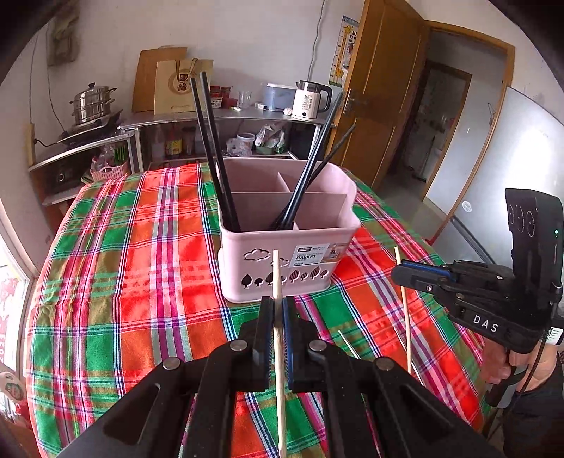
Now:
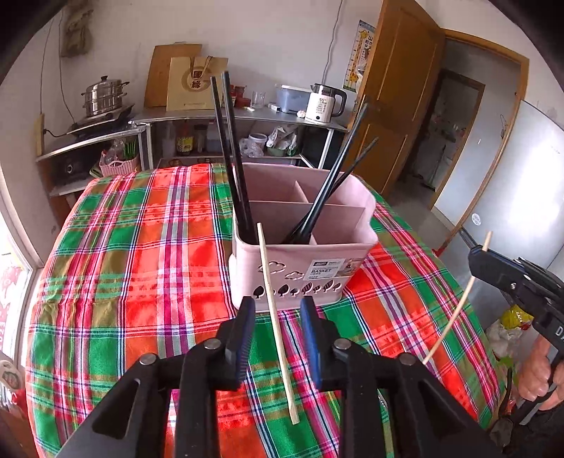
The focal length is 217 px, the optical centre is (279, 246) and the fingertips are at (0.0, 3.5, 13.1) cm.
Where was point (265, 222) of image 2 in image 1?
[249, 212]
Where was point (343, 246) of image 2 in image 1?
[325, 231]
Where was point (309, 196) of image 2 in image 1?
[291, 186]
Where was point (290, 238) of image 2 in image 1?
[274, 226]
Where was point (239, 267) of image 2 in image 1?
[226, 257]
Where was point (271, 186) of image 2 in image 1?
[254, 178]
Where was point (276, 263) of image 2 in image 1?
[260, 250]
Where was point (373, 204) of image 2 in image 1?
[355, 192]
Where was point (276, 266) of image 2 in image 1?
[260, 253]
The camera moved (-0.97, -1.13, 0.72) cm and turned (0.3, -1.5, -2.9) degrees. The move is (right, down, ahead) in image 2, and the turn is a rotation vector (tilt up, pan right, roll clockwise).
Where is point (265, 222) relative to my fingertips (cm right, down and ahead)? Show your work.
Match in image 1: (249, 212)
Lens distortion: small
With the camera's turn undone = (249, 212) rotated by (-0.3, 1.5, 2.9) degrees = (257, 212)
Shift in y = 212 − 222 = -10 px
Pixels from centre = 212 − 246 = -34 px
Depth = (focal length × move down − pixels from centre × move ahead) / shift = (217 × (-1.13) − (-34) × 0.72) / (-10) = (-245.21 − (-24.48)) / (-10) = -220.73 / (-10) = 22.1 cm
Right of the camera = (x − centre x) × depth / focal length = (265 − 279) × 22.1 / 217 = -1.4 cm
Down from the camera = (y − centre y) × depth / focal length = (222 − 246) × 22.1 / 217 = -2.4 cm
Offset = (right, down, depth) − fingertips = (-1.4, -2.4, 22.1) − (0.0, 3.5, 13.1) = (-1.4, -5.9, 9.0) cm
Is that point where the fingertips would close? no
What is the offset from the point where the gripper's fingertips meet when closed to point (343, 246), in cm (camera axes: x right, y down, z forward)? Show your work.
Match in image 1: (325, 231)
Lens distortion: too large to triangulate
Depth ≈ 19.7 cm
Right of the camera ≈ 6.0 cm
Down from the camera ≈ 0.0 cm
Offset = (right, down, depth) − fingertips = (6.0, 0.0, 19.7) − (0.0, 3.5, 13.1) = (6.0, -3.5, 6.6) cm
Is that point where the fingertips would close? no
